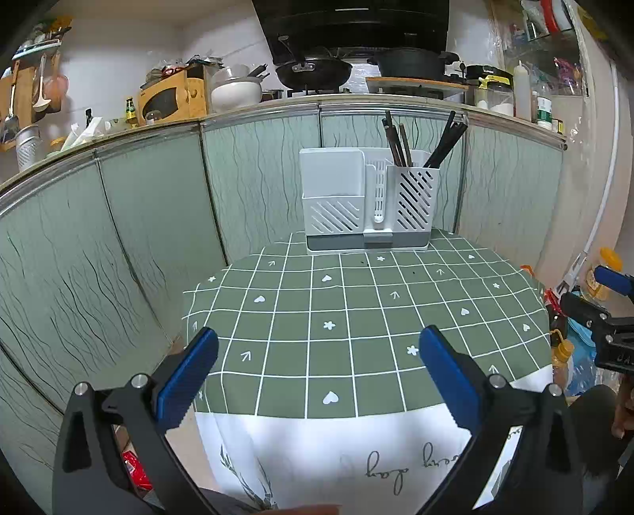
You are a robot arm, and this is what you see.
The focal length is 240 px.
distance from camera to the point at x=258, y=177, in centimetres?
About 79.5 centimetres.
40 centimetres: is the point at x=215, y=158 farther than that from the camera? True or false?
true
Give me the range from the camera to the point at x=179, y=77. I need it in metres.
It's about 0.747 metres away.
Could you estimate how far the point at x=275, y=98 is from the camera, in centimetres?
Close to 99.5 centimetres.
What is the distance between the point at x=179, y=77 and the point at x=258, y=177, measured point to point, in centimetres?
Roughly 72.3 centimetres.
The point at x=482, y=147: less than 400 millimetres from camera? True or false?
false
